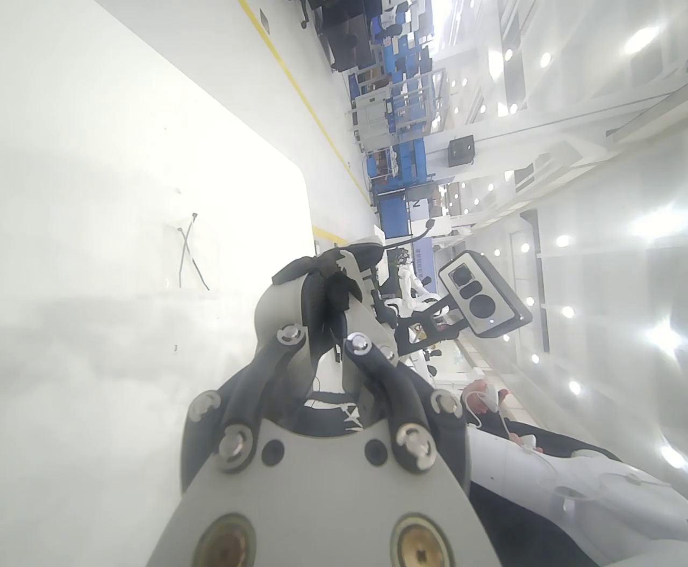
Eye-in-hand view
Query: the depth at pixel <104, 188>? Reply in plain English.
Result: Maybe 0.25 m.
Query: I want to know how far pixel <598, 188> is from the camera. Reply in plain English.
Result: Approximately 3.91 m.
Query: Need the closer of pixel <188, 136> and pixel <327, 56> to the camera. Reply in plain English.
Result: Pixel <188, 136>, it seems.
